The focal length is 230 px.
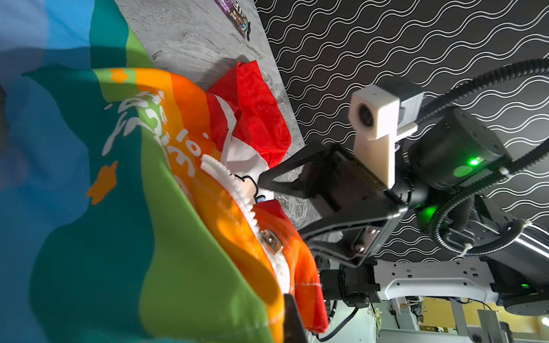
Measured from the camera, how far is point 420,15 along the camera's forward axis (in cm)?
52.4

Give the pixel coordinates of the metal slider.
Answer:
(269, 239)

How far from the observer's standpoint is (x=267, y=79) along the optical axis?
58.4 cm

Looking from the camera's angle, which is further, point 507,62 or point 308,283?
point 507,62

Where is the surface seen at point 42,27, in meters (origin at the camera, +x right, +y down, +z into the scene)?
(-0.191, -0.111, 0.195)

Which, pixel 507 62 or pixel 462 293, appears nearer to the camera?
pixel 462 293

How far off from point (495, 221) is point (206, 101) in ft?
1.233

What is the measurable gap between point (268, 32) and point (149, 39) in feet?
1.546

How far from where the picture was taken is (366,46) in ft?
1.951

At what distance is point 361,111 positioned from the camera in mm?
189

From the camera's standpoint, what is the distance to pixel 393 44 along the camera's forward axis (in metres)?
0.567

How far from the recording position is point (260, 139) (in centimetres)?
44.4

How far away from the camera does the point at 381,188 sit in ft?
0.676

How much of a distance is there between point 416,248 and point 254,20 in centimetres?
79.1

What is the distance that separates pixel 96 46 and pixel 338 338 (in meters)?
0.742

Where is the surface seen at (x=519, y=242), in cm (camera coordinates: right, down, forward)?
(31.8, 8.6, 29.4)

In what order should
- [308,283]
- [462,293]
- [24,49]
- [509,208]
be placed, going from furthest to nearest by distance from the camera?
[509,208]
[462,293]
[24,49]
[308,283]

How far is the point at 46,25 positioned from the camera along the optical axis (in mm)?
197
